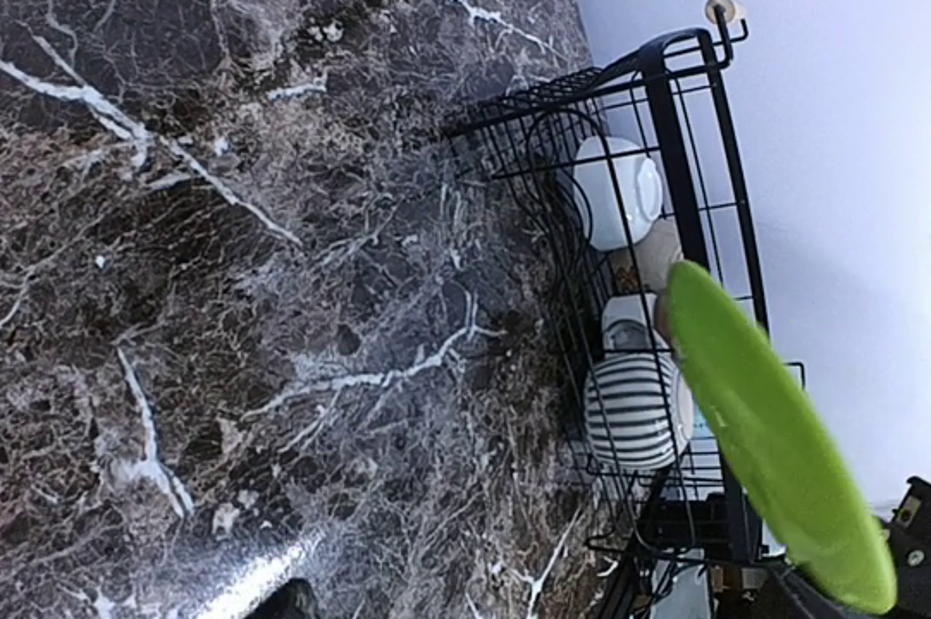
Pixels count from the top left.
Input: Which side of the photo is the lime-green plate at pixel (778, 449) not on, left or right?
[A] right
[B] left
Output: B
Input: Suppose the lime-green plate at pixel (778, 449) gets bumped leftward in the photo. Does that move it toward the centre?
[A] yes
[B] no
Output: A
